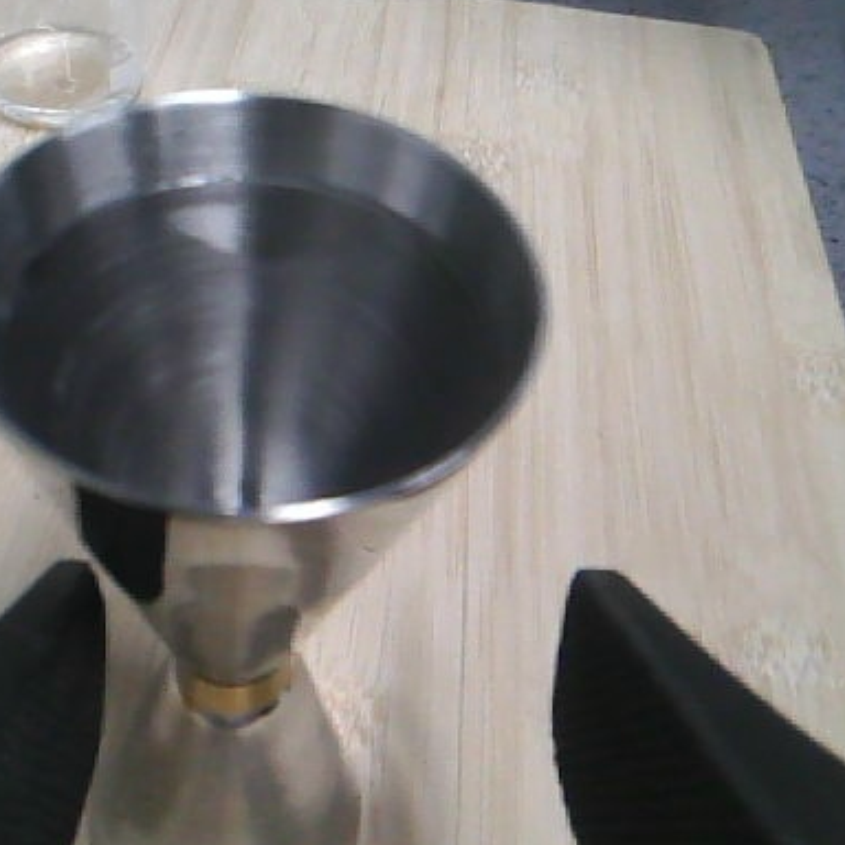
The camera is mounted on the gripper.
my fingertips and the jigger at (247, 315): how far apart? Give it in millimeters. 37mm
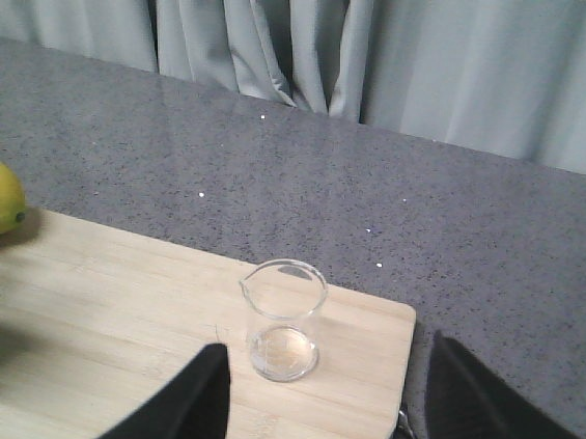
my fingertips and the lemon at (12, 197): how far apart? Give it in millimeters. 343mm
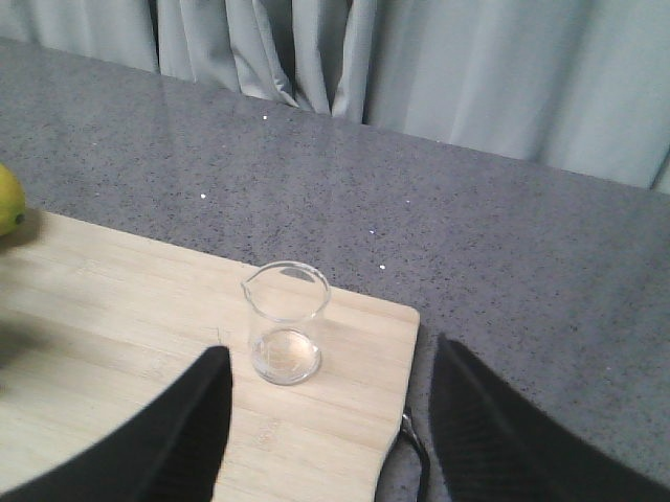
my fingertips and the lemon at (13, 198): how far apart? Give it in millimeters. 343mm
